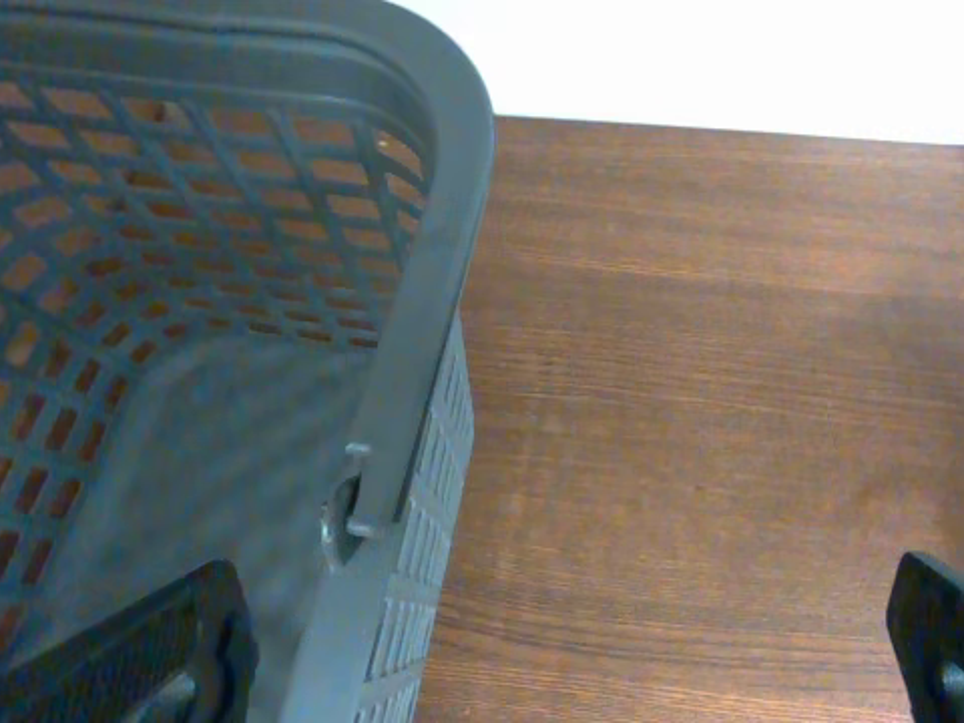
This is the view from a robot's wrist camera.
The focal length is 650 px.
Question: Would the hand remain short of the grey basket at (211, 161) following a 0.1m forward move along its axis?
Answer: yes

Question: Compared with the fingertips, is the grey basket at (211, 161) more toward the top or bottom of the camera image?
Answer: Top.

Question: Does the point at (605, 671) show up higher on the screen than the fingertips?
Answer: No.

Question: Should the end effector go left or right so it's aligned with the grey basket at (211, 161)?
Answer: Left.

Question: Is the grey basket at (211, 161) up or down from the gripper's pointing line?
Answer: Up.

